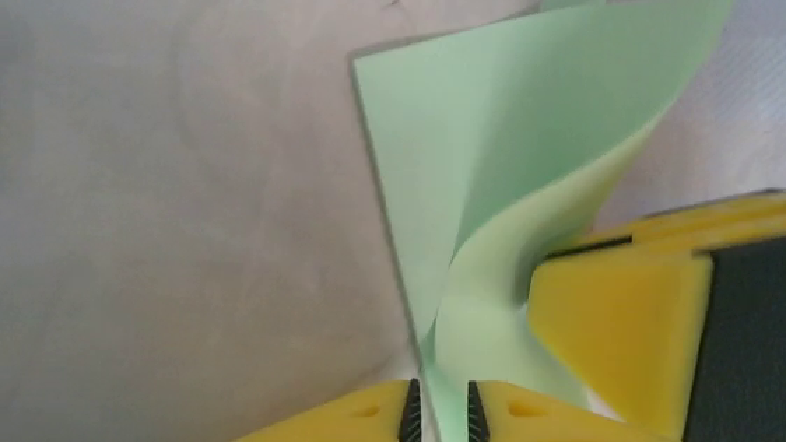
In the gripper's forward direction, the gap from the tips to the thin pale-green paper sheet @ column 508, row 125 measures 4.1 centimetres.
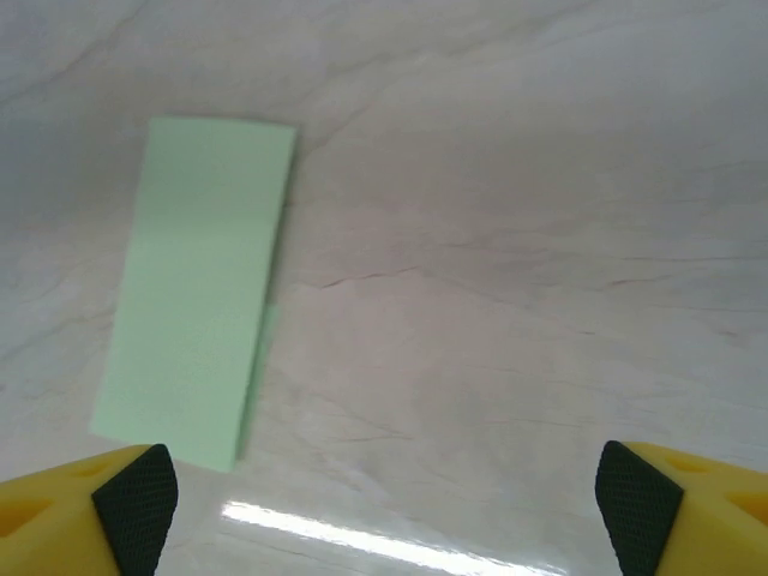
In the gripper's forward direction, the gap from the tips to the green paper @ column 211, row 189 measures 21.5 centimetres.
